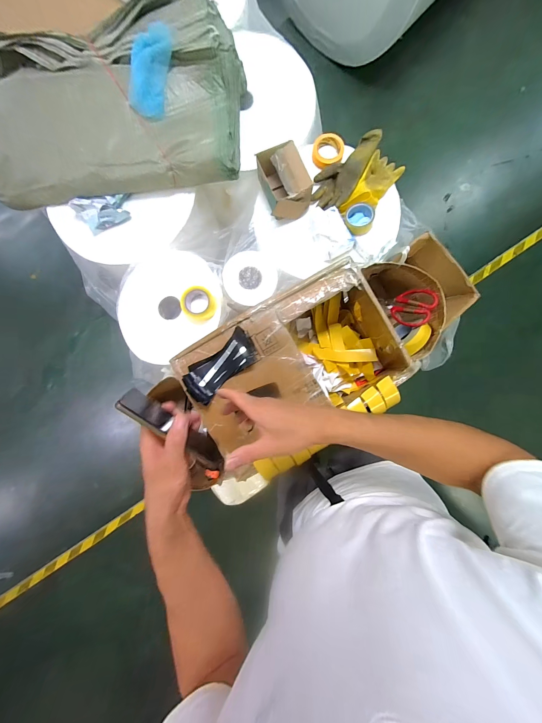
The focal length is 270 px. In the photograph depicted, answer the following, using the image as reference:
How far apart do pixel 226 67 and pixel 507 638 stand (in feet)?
4.388

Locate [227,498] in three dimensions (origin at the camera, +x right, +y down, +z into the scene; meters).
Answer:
(-0.195, 0.611, 1.205)

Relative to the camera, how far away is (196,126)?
35.37 inches

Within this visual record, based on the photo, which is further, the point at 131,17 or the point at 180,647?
the point at 131,17

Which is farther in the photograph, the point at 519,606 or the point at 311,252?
the point at 311,252

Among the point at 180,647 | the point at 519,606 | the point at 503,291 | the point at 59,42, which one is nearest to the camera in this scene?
the point at 519,606

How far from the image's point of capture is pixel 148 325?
952mm

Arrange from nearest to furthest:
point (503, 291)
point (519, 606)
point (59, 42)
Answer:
point (519, 606) → point (59, 42) → point (503, 291)

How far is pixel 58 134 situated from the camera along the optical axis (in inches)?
36.33

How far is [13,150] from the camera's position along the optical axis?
0.928m

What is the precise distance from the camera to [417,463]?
36.7 centimetres

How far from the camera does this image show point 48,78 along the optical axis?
2.844 ft

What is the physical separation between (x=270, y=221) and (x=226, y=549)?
1270mm

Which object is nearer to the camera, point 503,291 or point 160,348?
point 160,348

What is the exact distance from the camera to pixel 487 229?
57.41 inches

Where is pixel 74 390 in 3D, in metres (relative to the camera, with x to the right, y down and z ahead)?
(-1.088, 0.162, 1.494)

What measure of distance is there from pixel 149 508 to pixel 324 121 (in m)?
2.219

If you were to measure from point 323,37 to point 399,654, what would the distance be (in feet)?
7.806

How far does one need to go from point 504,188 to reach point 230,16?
58.46 inches

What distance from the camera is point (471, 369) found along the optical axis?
1463 mm

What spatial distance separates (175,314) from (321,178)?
27.09 inches

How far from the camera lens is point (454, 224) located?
4.845 ft

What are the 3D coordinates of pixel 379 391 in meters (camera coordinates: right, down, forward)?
(0.240, 0.066, 0.597)
